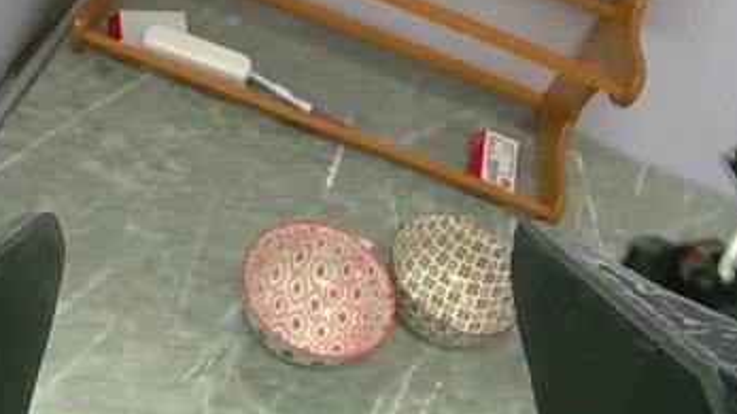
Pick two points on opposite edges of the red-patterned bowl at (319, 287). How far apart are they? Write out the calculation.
Real size ≈ 11.2 cm
Edges: (245, 294), (393, 294)
Apparent size = 393 - 245 = 148 px
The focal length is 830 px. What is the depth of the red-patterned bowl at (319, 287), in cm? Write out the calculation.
Depth = focal length · real size / apparent size = 830 · 11.2 / 148 = 62.8 cm
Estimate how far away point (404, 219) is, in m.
0.760
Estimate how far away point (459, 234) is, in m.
0.697
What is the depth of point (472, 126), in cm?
87.8
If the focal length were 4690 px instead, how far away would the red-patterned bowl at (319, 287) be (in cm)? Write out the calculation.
Depth = focal length · real size / apparent size = 4690 · 11.2 / 148 = 354.9 cm
